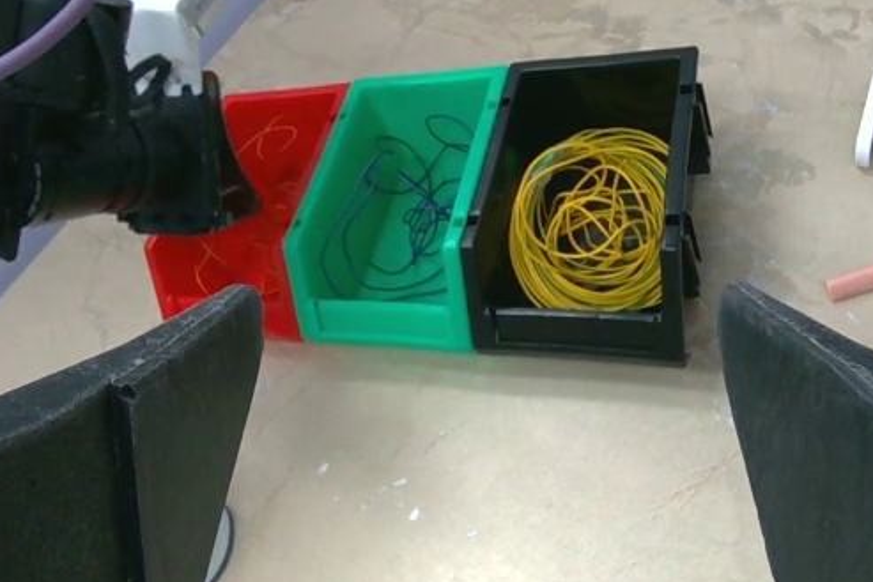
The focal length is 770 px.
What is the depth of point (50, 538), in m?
0.079
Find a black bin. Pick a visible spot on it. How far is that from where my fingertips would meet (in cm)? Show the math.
Where the fingertips would meet: pixel (487, 299), depth ≈ 15.0 cm
Black bin: pixel (634, 89), depth ≈ 48.0 cm
Ahead = object depth - fingertip depth = 48.0 - 15.0 = 33.0 cm
Right of the fingertips ≈ 8.8 cm
Down from the fingertips ≈ -9.8 cm
Straight-line distance = √(ahead² + right² + down²) = √(33.0² + 8.8² + (-9.8)²) = 35.5 cm
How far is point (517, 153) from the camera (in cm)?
47.8
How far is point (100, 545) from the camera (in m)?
0.089
